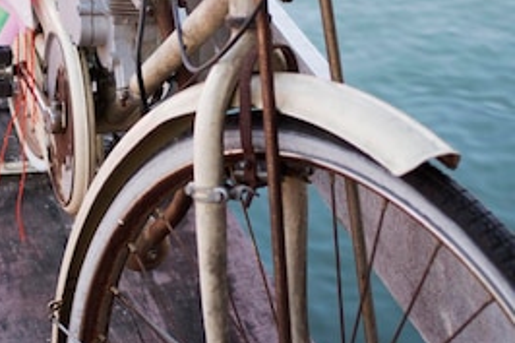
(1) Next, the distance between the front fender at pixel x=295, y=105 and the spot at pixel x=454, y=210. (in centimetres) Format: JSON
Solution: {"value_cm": 19.4}
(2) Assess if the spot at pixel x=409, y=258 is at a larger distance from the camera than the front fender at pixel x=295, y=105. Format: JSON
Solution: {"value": true}
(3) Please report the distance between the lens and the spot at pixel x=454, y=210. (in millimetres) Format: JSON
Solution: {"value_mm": 1720}
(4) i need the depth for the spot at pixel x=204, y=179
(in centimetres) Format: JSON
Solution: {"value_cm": 189.5}
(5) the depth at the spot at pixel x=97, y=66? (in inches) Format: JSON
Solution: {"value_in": 99.7}
